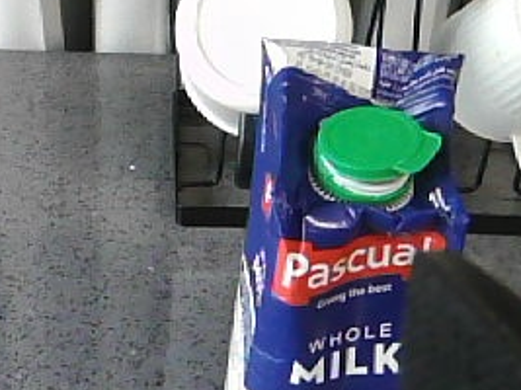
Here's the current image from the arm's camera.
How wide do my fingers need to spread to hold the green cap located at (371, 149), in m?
Close to 0.030 m.
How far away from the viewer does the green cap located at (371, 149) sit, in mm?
275 mm.
